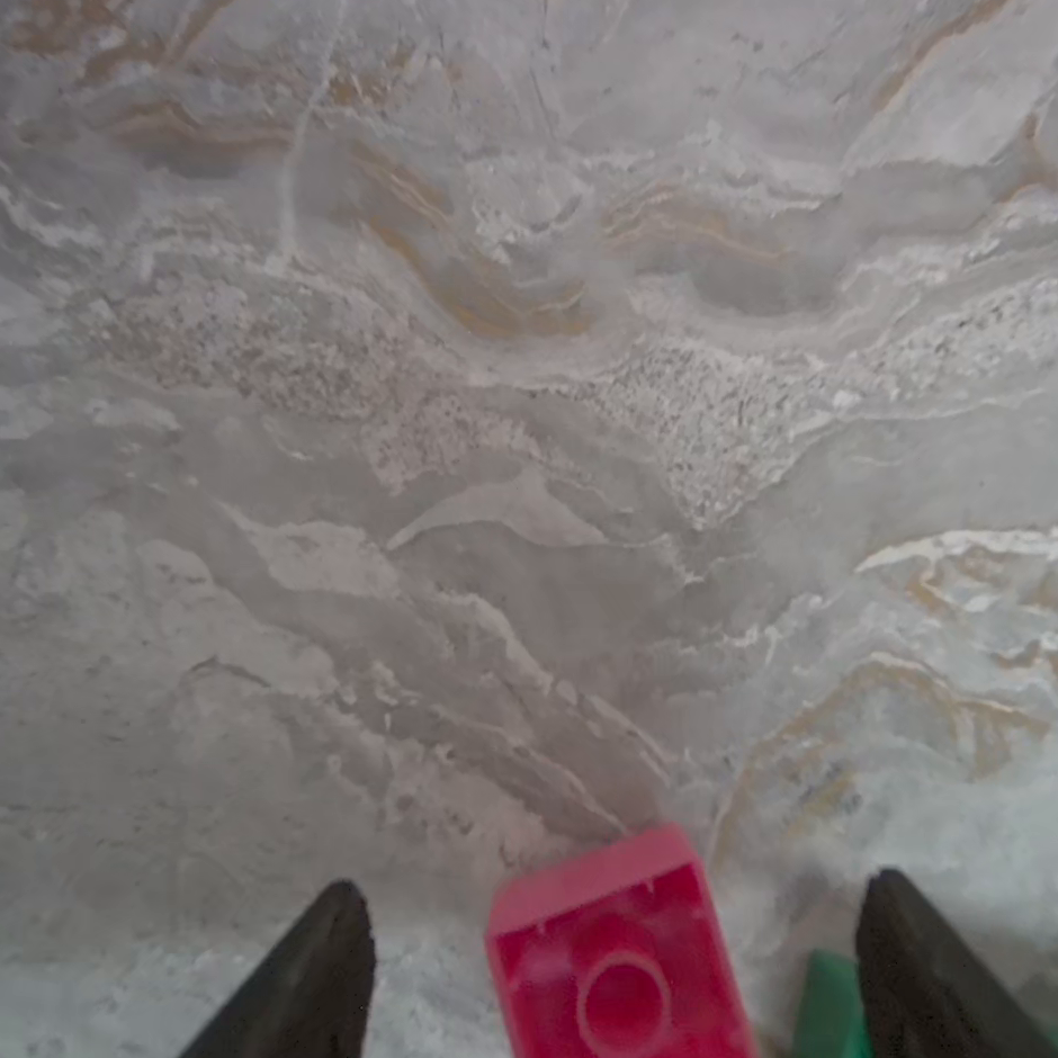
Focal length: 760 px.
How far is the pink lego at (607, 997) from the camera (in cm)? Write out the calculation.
True size ≈ 3.2 cm
Opposite edges: (506, 1028), (729, 962)
Size in the image = √((729 − 506)² + (1028 − 962)²) = 233 px
Distance from the camera = focal length × true size ÷ size in the image = 760 × 3.2 ÷ 233 = 10.4 cm
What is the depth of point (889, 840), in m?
0.133
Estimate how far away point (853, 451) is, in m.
0.144
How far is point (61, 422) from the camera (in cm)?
13.4
